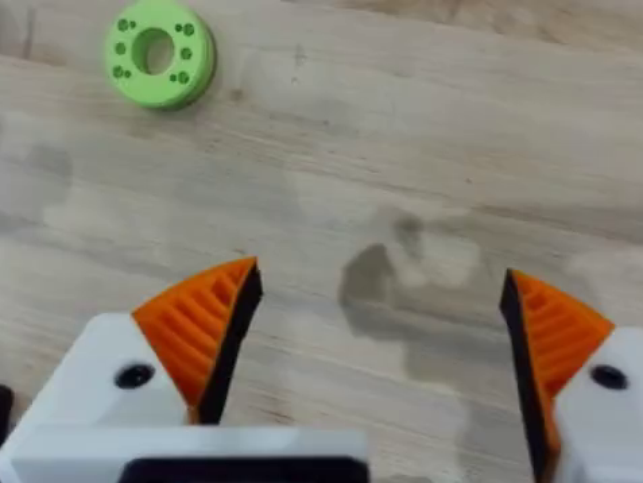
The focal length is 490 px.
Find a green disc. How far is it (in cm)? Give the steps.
Position in the image: (135, 22)
Endpoints: (105, 54), (215, 54)
Span in pixels = 215 - 105 = 110 px
True span ≈ 9.2 cm
Depth = focal length · true span / span in pixels = 490 · 9.2 / 110 = 41.0 cm
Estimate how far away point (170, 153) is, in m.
0.420
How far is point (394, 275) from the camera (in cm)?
39.7
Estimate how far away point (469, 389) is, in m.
0.390
